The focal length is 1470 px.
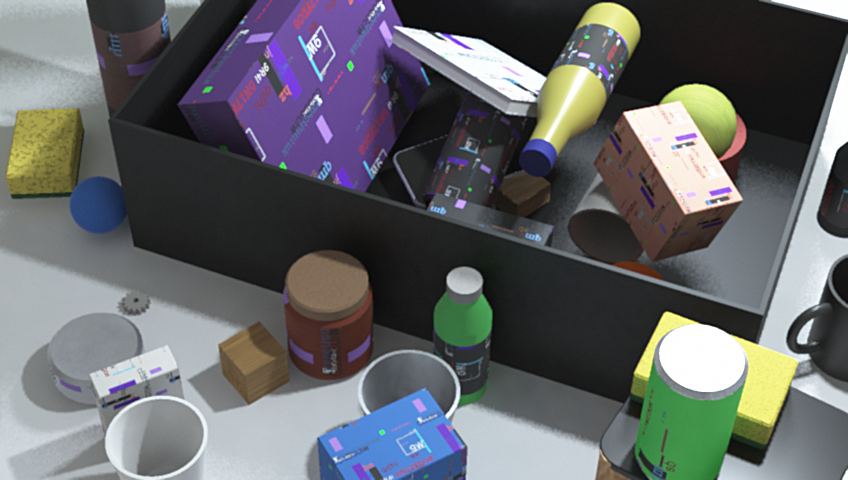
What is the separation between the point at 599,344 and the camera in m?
1.279

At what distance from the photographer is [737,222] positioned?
1473mm

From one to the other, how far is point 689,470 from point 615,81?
457 mm

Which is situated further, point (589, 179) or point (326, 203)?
point (589, 179)

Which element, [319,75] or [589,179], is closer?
[319,75]

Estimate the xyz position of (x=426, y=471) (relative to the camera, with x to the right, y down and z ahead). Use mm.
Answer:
(2, 173, 1097)

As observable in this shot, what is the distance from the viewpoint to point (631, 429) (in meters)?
1.127

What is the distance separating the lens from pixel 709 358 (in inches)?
40.17

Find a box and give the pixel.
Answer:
(309, 88)

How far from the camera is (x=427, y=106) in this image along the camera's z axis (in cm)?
158.5

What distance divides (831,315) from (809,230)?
18.5 cm

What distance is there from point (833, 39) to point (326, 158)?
0.513 meters

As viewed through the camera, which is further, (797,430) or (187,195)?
(187,195)

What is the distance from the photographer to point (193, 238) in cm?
140.0

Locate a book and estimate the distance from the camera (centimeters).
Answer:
[476,69], 142.4 centimeters

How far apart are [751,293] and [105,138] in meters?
0.685

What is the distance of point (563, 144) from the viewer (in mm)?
1319

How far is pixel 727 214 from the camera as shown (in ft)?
4.183

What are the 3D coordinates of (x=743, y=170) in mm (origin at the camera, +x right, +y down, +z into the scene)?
(332, -72, 1523)
